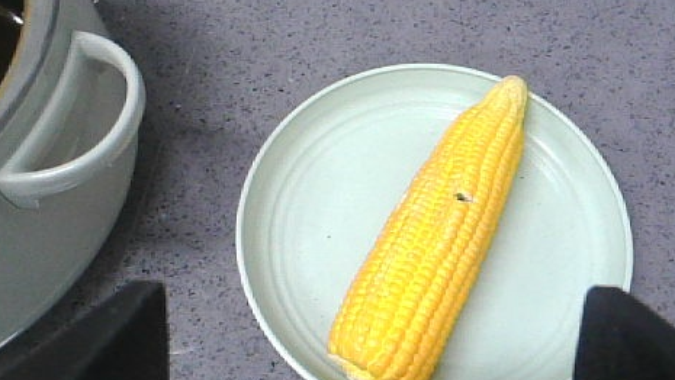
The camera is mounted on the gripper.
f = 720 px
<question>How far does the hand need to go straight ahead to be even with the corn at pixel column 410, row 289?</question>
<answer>7 inches</answer>
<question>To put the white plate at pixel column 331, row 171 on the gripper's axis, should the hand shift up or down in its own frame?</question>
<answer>down</answer>
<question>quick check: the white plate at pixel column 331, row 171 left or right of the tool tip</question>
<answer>left</answer>
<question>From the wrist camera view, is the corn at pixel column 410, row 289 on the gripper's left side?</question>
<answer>no</answer>
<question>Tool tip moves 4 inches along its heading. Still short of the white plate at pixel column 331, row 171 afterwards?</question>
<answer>yes</answer>
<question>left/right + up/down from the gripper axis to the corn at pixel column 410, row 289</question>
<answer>right: 1 inch, then down: 4 inches</answer>
